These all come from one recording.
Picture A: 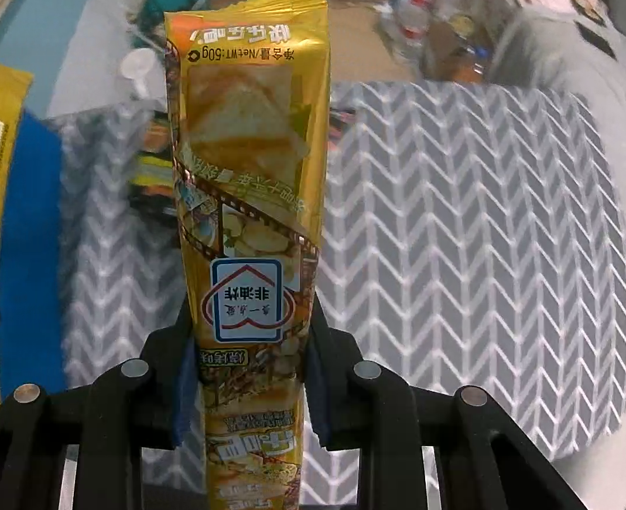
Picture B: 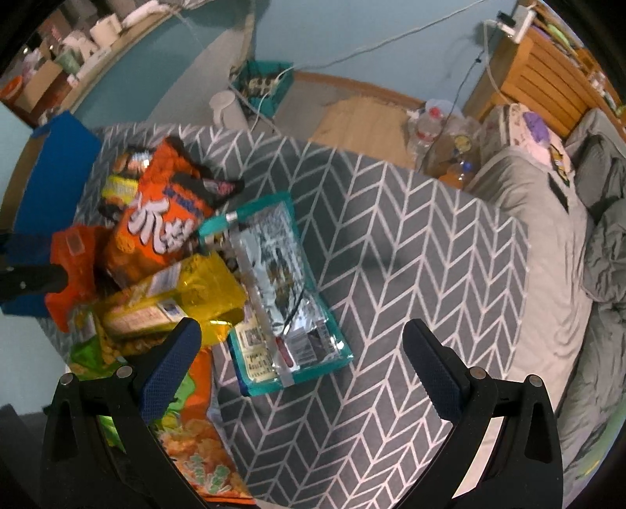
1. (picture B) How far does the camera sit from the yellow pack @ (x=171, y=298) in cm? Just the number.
13.1
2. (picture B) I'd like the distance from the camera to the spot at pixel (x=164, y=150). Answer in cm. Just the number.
17.4
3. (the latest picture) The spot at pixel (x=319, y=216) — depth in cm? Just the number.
20.9
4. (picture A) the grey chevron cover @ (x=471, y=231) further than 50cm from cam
No.
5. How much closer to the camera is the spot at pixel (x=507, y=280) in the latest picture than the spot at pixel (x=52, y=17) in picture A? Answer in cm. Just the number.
37.9
